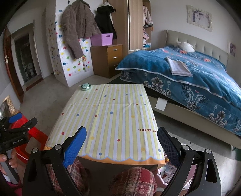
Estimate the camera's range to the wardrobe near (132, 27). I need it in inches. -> 50.4 in
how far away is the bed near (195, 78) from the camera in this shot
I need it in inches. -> 17.2 in
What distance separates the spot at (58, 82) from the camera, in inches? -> 66.5 in
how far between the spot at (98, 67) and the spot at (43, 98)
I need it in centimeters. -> 121.5 cm
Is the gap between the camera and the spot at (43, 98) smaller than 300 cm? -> yes
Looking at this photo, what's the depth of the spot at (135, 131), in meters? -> 0.338 m
